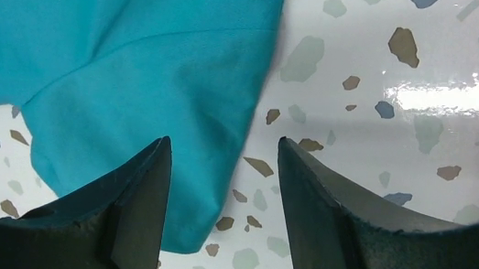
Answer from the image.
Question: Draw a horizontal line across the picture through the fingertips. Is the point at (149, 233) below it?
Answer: Yes.

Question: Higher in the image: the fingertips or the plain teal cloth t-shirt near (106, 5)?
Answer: In the image, the plain teal cloth t-shirt near (106, 5) appears higher than the fingertips.

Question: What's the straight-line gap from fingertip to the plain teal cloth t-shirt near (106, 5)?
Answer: Close to 111 millimetres.

